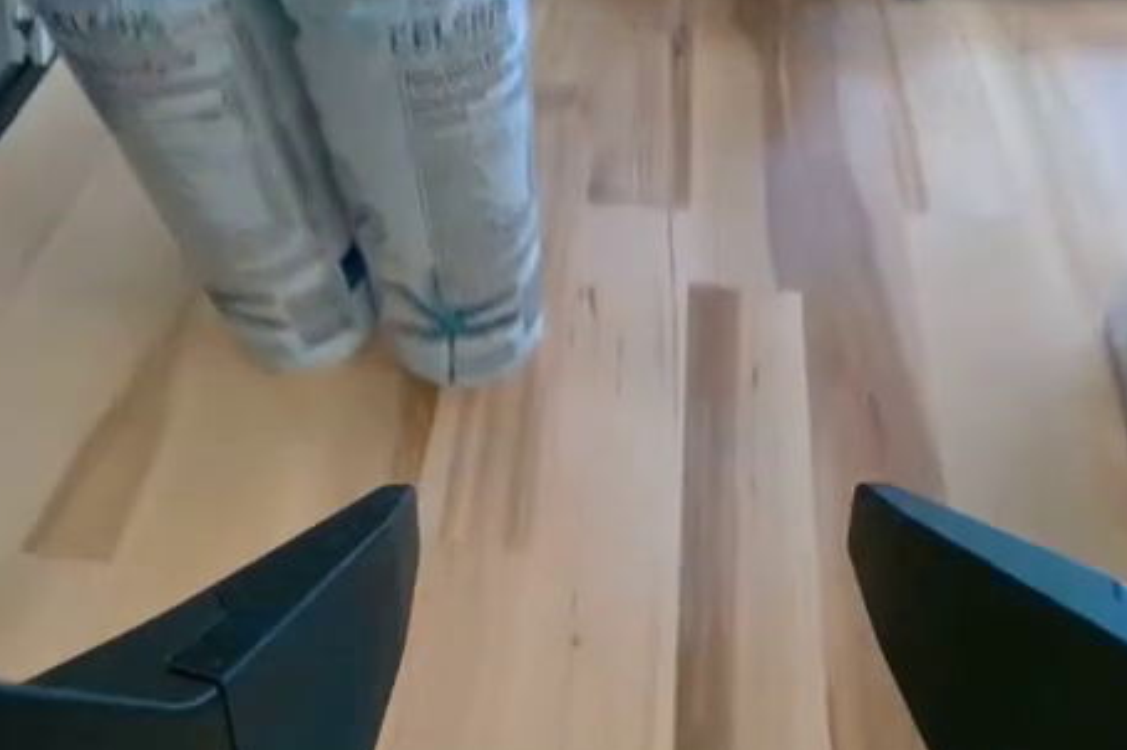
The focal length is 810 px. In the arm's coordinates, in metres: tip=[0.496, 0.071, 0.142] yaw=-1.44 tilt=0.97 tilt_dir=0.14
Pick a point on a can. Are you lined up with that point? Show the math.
Can: pixel (152, 3)
Where the gripper would land, going straight down: (615, 738)
Error right in the image ~ -0.101 m
Error up in the image ~ 0.119 m
Image right, in the arm's axes = (cos(yaw), sin(yaw)) = (cos(-1.44), sin(-1.44)) = (0.130, -0.991)
Image up, in the arm's axes = (-sin(yaw), cos(yaw)) = (0.991, 0.130)
Move = error right * image right + error up * image up = -0.101 * (0.130, -0.991) + 0.119 * (0.991, 0.130) = (0.105, 0.116) m
Target = tip + move = (0.496, 0.071) + (0.105, 0.116) = (0.601, 0.187) m
Length of the move = sqrt(0.105**2 + 0.116**2) = 0.156 m
Lined up (within 0.02 m)? 0.156 >= 0.02, so no
